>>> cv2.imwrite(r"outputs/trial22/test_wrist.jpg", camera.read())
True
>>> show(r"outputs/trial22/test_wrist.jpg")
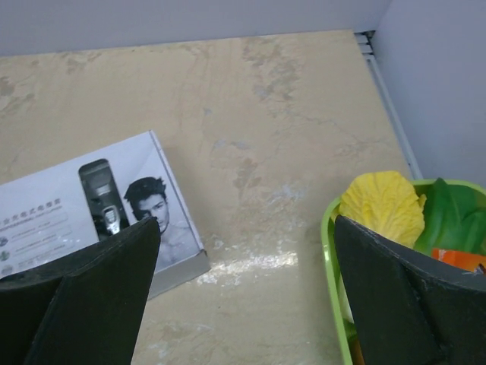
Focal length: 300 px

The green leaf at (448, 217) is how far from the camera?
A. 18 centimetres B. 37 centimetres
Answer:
B
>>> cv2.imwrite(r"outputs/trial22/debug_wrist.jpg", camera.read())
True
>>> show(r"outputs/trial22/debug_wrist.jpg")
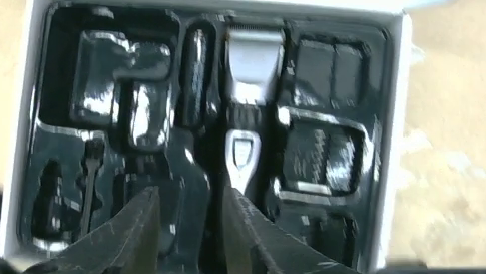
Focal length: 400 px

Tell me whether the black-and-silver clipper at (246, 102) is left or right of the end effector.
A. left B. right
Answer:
B
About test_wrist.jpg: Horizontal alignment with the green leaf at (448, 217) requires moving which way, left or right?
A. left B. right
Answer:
B
